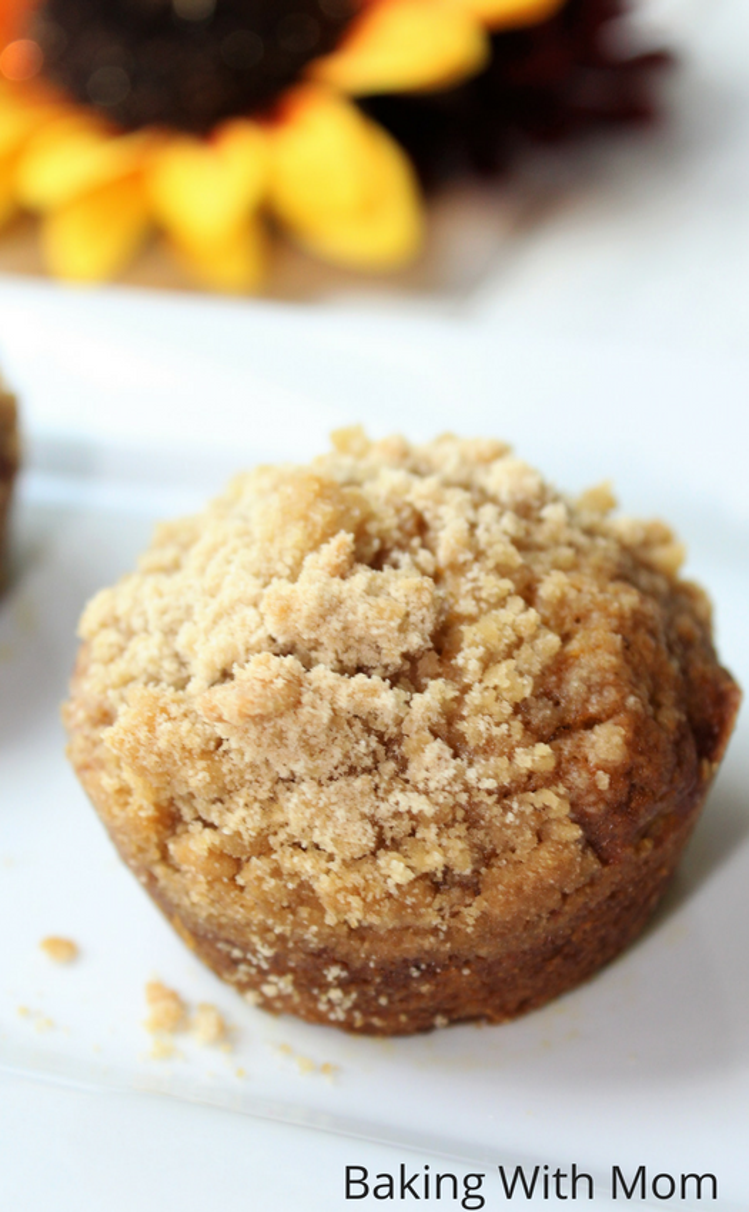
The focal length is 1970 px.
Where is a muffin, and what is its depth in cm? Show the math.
Position in the image: (403, 732)
Opposite edges: (72, 737), (728, 726)
Apparent size = √((728 - 72)² + (737 - 726)²) = 656 px
Actual size ≈ 6.8 cm
Depth = focal length × actual size / apparent size = 1970 × 6.8 / 656 = 20.4 cm
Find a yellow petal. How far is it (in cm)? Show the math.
Position in the image: (344, 184)
Opposite edges: (291, 97), (395, 264)
Apparent size = √((395 - 291)² + (264 - 97)²) = 197 px
Actual size ≈ 3.2 cm
Depth = focal length × actual size / apparent size = 1970 × 3.2 / 197 = 32.0 cm
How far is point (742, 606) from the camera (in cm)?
26.0
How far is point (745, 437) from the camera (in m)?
0.27
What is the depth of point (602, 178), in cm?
37.3
